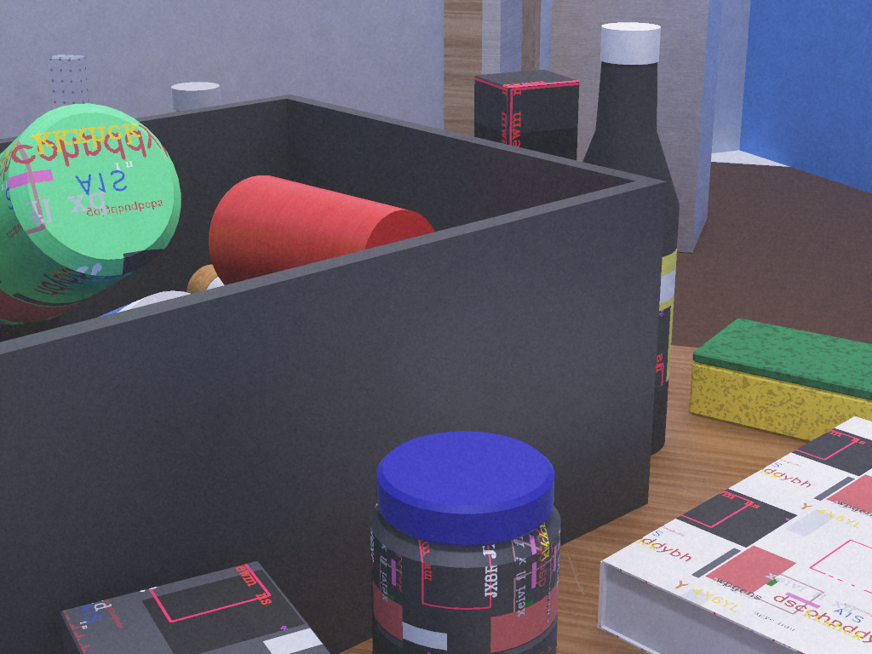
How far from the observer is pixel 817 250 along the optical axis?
407.5 centimetres

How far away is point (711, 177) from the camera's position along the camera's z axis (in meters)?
4.928

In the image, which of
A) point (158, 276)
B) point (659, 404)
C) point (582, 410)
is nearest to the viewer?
point (582, 410)

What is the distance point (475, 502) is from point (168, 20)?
4.009 meters

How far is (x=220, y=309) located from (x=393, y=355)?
0.089m

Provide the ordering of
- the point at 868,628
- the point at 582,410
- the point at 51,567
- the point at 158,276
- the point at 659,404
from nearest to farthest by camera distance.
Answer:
1. the point at 51,567
2. the point at 868,628
3. the point at 582,410
4. the point at 659,404
5. the point at 158,276

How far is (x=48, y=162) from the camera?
0.572m

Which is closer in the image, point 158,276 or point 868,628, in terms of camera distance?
point 868,628

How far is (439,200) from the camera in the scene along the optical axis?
74.6 centimetres

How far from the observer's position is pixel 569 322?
614 millimetres

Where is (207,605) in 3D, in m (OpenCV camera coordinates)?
(-0.078, 0.095, 0.462)

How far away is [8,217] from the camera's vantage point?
1.881 feet

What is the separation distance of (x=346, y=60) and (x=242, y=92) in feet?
1.227

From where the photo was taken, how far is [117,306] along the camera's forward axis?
789 millimetres

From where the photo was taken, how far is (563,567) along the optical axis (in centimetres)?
63.5

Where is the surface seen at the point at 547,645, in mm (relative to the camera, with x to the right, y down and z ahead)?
(38, 109, 461)

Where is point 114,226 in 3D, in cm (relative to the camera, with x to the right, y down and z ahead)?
(-13.9, -4.3, 58.3)

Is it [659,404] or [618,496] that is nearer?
[618,496]

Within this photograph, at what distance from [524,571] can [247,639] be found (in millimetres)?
93

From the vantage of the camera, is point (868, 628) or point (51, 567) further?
point (868, 628)

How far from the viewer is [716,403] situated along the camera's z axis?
30.96 inches

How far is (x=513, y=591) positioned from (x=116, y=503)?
0.143 m

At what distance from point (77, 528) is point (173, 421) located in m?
0.049
